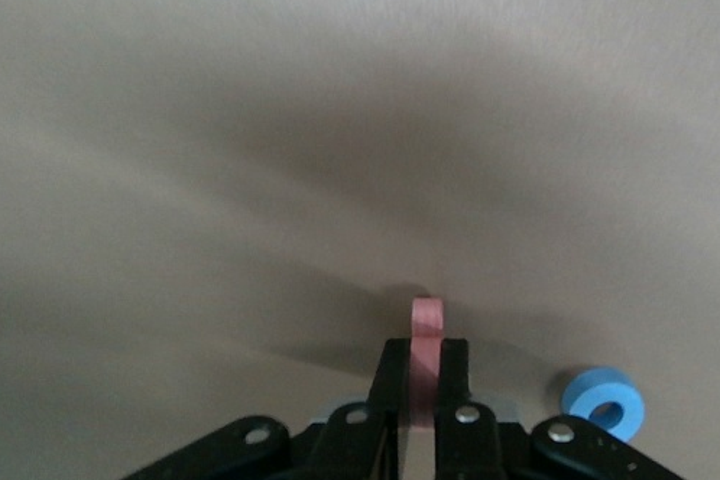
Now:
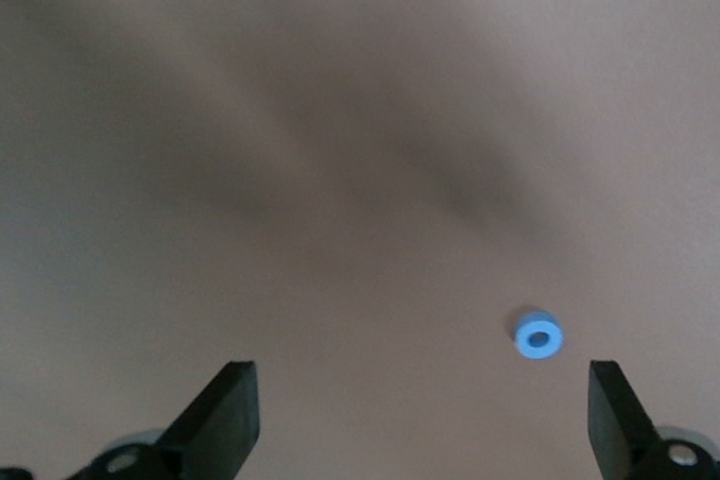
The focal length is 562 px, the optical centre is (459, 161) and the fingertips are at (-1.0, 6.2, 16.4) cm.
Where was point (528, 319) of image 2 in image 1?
[591, 381]
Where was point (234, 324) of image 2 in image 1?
out of view
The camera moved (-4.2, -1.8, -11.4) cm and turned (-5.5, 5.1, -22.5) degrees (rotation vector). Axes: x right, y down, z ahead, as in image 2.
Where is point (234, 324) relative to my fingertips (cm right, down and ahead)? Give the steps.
Match in image 1: out of view, so can't triangulate
Estimated depth ~ 28.6 cm
Right of the camera = (x - centre x) * depth / focal length = (234 - 459) * 28.6 / 562 = -11.5 cm
Down from the camera = (y - centre y) * depth / focal length = (324 - 161) * 28.6 / 562 = 8.3 cm
Offset = (right, down, depth) - fingertips = (-11.5, 8.3, 28.6) - (-1.0, 6.2, 16.4) = (-10.5, 2.1, 12.2) cm
Between the fingers? no
